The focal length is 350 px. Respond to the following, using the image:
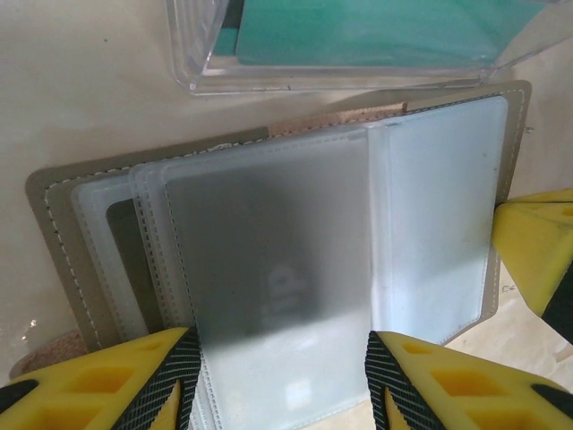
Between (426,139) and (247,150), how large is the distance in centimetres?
6.0

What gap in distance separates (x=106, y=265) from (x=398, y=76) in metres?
0.100

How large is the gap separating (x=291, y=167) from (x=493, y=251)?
111 millimetres

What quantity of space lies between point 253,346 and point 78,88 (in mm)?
80

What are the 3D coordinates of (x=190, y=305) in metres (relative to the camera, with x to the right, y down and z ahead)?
(-0.023, 0.023, 0.091)

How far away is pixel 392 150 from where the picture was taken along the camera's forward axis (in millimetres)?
106

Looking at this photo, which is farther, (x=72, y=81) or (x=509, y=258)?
(x=509, y=258)

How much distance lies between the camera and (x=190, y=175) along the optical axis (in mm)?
83

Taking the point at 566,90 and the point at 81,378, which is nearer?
the point at 81,378

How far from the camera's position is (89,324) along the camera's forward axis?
91 millimetres

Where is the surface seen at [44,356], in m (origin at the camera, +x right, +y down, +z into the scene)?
(-0.060, 0.035, 0.088)

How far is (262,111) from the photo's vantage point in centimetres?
9.6

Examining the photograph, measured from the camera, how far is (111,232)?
0.083 meters

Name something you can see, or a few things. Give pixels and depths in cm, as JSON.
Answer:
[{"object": "flat teal card", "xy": [376, 32], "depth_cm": 8.7}]

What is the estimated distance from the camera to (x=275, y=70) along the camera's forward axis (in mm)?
93

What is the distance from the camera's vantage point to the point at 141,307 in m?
0.090

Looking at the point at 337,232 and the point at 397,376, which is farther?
the point at 337,232

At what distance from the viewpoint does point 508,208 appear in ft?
0.436
